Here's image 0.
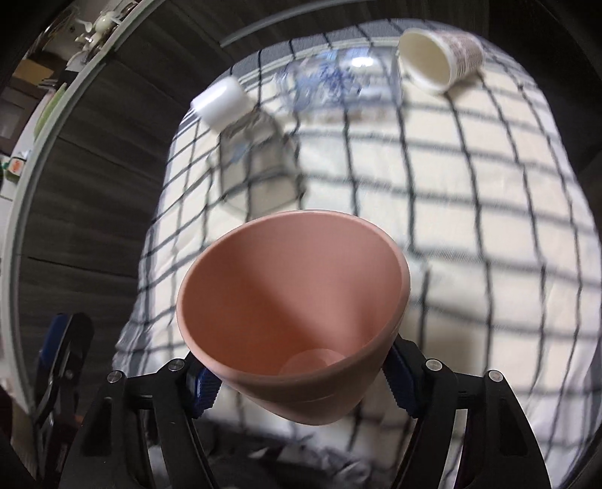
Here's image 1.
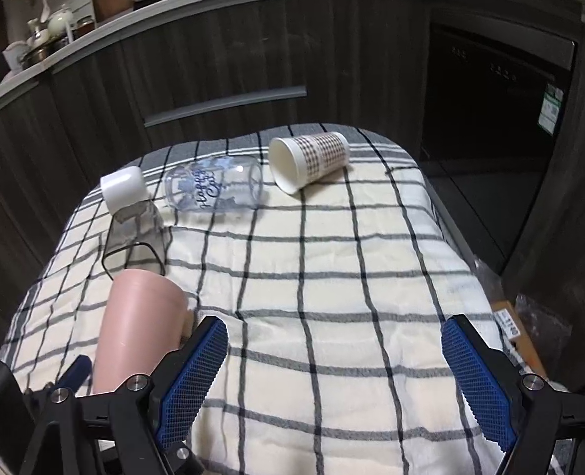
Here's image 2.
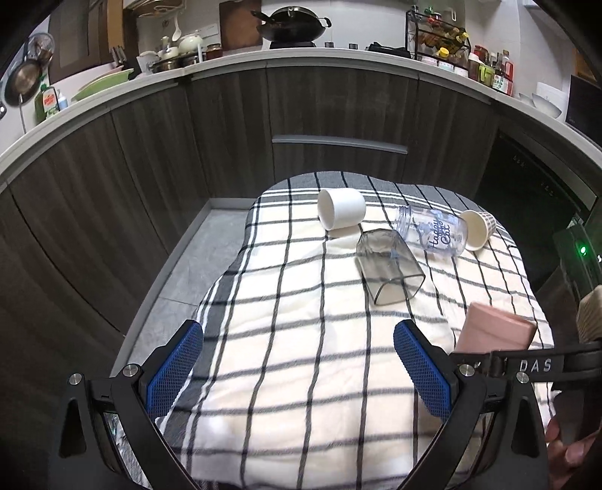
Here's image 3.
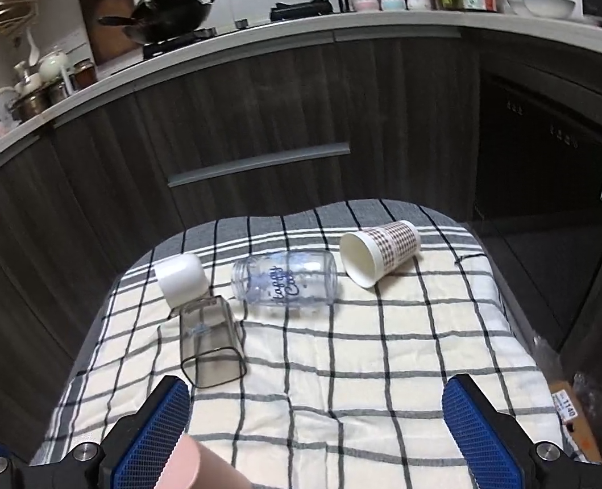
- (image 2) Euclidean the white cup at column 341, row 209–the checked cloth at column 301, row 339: 20.1 cm
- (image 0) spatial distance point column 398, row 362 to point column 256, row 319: 7.3 cm
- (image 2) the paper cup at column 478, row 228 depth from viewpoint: 32.4 cm
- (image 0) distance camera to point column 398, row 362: 8.0 cm
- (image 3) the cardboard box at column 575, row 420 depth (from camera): 40.8 cm
